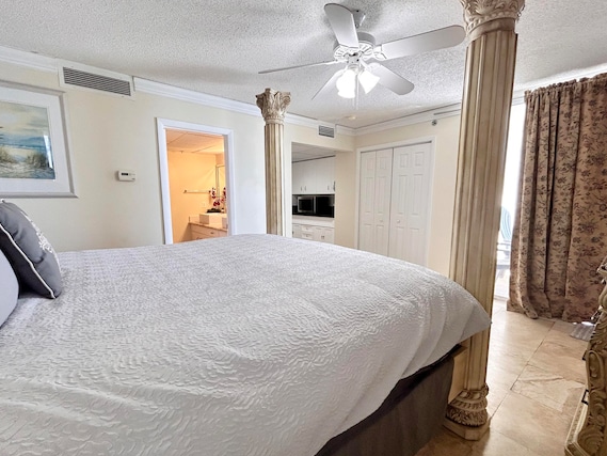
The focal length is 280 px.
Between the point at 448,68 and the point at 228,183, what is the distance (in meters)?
2.56

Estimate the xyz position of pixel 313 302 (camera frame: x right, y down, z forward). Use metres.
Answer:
(0.03, 0.26, 0.95)

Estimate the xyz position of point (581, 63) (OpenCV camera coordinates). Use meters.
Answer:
(2.37, -1.40, 2.48)

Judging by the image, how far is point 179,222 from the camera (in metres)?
5.55

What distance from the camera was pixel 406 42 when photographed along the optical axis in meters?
1.69

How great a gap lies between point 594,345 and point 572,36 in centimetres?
217

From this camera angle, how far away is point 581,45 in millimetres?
2193

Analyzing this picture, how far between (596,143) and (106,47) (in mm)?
4169

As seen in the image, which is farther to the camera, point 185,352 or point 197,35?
point 197,35

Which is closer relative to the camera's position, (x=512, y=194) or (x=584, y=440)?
(x=584, y=440)

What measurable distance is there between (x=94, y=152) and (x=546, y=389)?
13.1 ft

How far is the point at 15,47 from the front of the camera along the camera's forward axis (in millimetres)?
2150

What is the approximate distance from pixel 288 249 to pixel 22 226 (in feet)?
4.05

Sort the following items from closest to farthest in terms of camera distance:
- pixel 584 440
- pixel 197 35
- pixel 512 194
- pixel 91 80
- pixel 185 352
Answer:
pixel 185 352 → pixel 584 440 → pixel 197 35 → pixel 91 80 → pixel 512 194

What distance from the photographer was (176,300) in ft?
3.15

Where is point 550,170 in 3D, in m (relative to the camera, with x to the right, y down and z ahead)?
(2.36, -0.54, 2.74)

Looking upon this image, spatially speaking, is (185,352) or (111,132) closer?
(185,352)

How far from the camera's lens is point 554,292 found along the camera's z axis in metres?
2.78

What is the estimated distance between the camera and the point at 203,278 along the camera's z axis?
122cm

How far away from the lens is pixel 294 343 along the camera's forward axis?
2.38ft

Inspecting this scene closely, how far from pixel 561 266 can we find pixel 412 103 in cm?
238

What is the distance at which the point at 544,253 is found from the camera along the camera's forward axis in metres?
2.78

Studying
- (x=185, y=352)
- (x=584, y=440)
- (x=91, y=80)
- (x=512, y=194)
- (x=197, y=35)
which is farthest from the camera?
(x=512, y=194)
